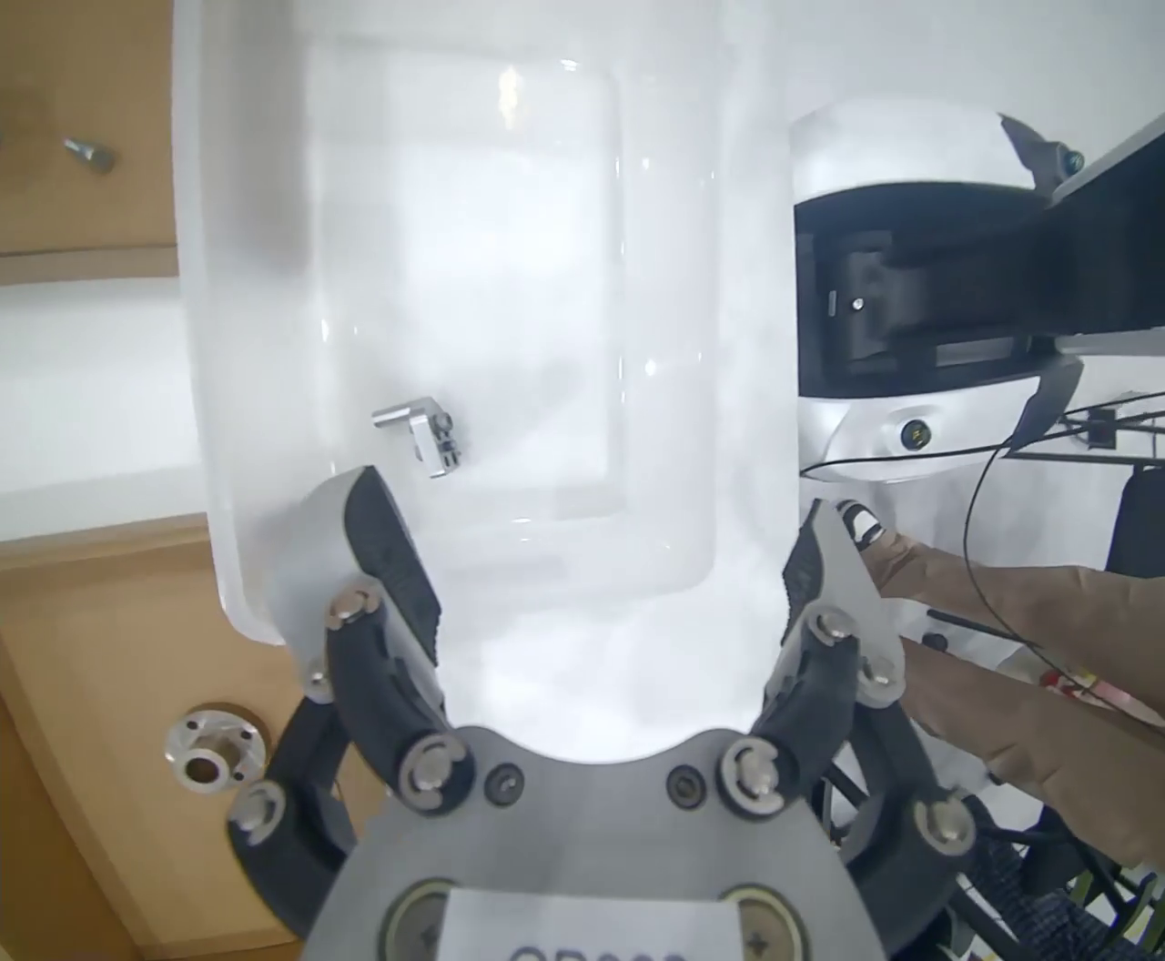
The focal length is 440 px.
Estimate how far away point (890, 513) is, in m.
1.165
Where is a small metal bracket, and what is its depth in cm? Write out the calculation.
Position in the image: (424, 436)
Opposite edges: (396, 406), (458, 462)
Apparent size = sqrt((458 - 396)**2 + (462 - 406)**2) = 84 px
Real size ~ 4.5 cm
Distance = focal length * real size / apparent size = 440 * 4.5 / 84 = 23.6 cm
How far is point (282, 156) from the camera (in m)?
0.206
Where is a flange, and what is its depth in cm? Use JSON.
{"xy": [206, 752], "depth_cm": 23.7}
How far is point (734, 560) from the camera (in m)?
0.331
